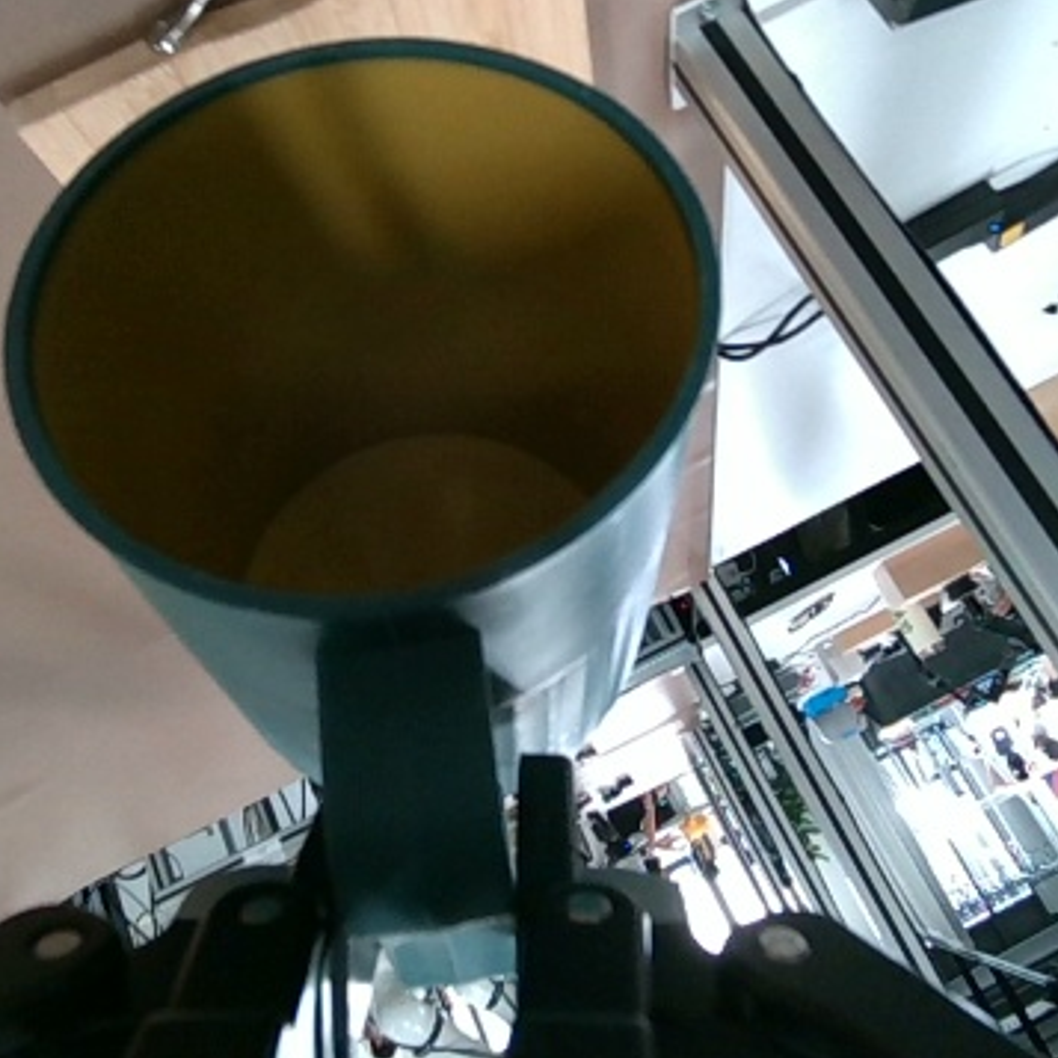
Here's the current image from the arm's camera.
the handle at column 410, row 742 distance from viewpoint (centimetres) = 11.2
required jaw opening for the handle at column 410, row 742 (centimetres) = 1.8
